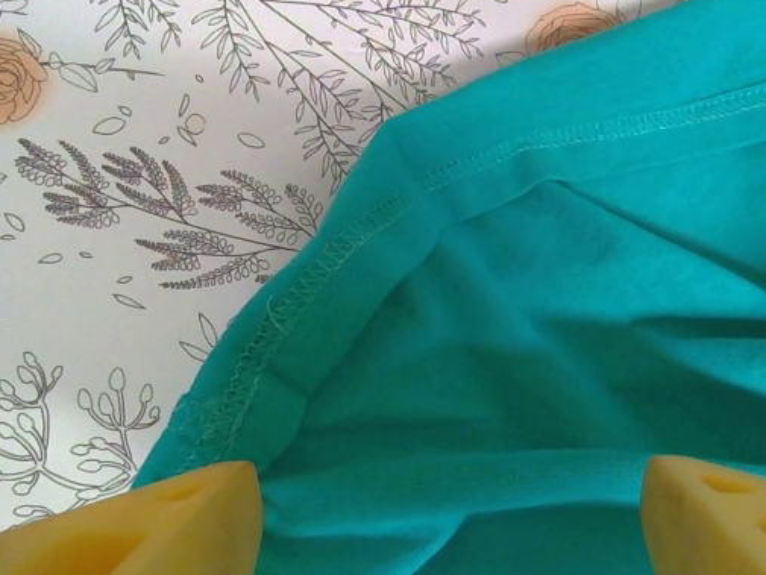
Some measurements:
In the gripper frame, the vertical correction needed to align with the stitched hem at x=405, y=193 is 2.1 centimeters up.
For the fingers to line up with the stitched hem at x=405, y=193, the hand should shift 1.1 centimeters to the left.
